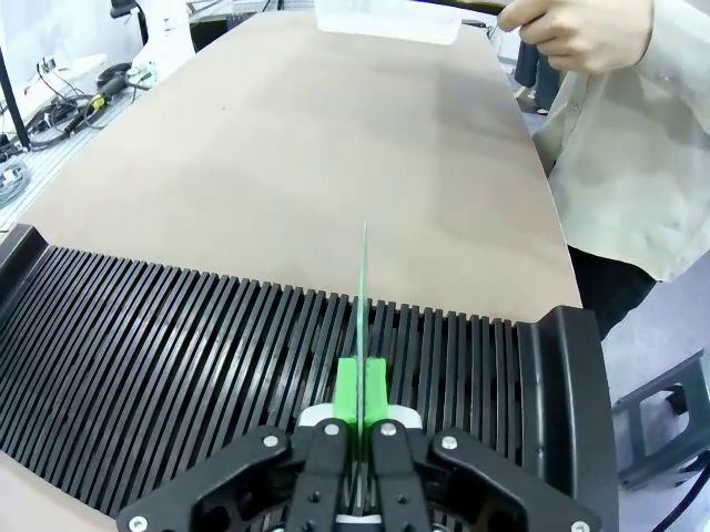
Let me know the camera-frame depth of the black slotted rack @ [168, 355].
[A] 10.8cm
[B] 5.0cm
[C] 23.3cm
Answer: [C] 23.3cm
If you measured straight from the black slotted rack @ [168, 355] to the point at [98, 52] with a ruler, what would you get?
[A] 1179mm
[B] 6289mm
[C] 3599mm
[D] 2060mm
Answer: [C] 3599mm
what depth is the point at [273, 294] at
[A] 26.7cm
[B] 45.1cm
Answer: [A] 26.7cm
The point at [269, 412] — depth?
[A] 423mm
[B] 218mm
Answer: [B] 218mm
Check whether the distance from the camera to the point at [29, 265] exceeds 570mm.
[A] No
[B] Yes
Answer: [A] No
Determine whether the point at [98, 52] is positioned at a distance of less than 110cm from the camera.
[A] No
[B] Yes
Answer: [A] No
